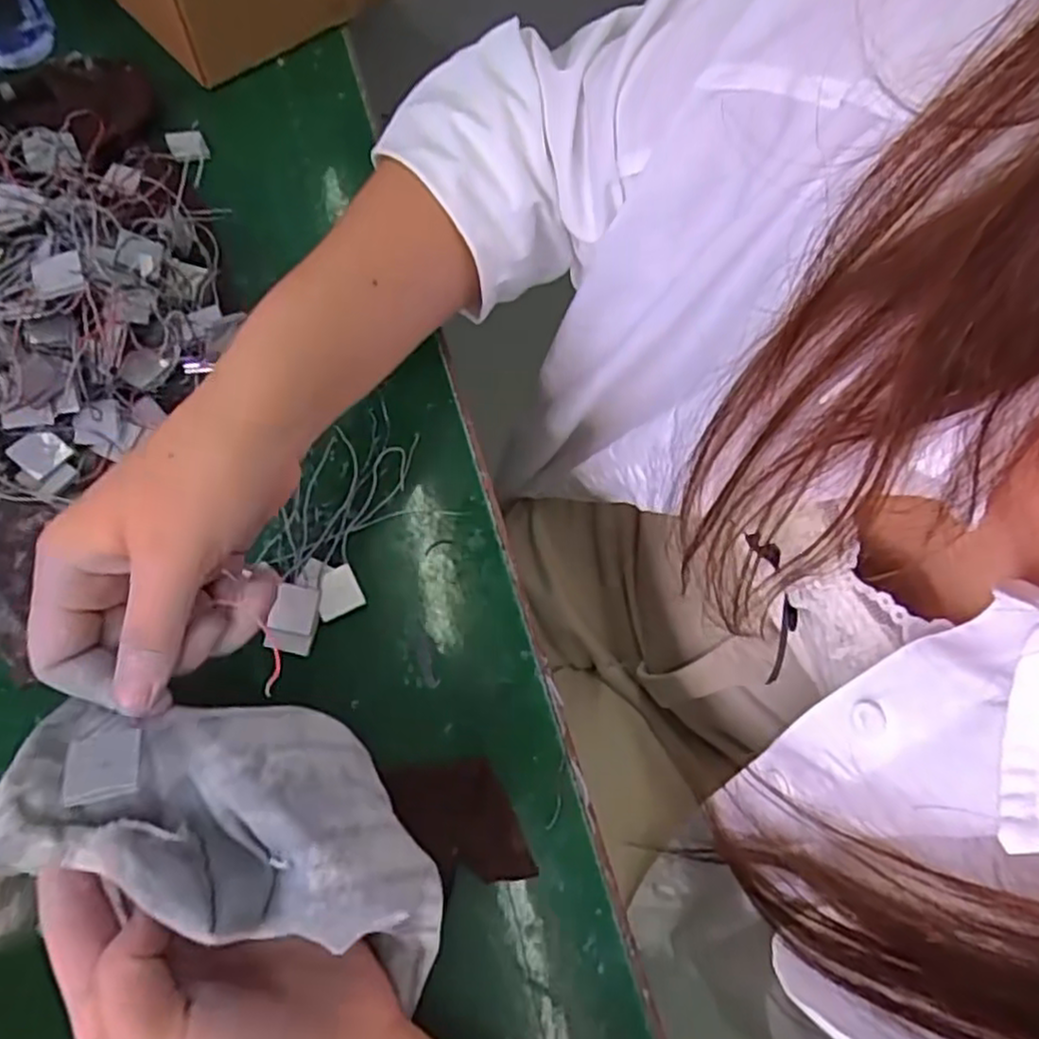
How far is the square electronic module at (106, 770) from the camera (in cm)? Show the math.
Opposite edges: (102, 725), (101, 803)
Actual size ≈ 2.3 cm
Size in the image = √((102 - 101)² + (803 - 725)²) = 78 px
Focal length ≈ 730 px
Depth = focal length × actual size / size in the image = 730 × 2.3 / 78 = 21.5 cm
